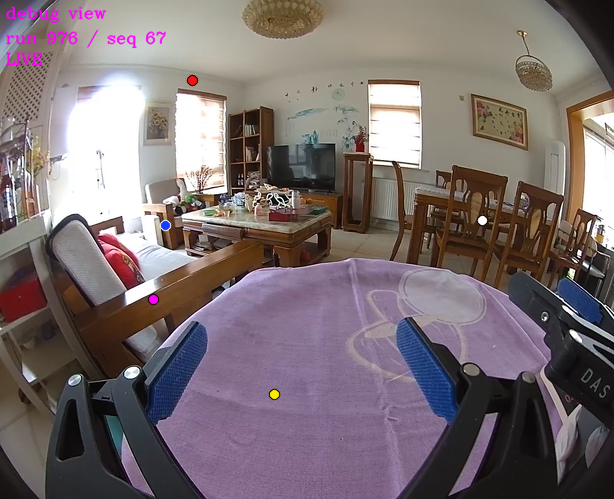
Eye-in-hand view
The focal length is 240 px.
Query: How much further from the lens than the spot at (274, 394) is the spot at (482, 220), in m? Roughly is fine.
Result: 1.13
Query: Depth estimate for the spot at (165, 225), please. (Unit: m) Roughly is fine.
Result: 2.57
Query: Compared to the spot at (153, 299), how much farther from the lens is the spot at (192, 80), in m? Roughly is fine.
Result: 2.28
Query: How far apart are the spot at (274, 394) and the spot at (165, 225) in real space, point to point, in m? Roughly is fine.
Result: 2.94
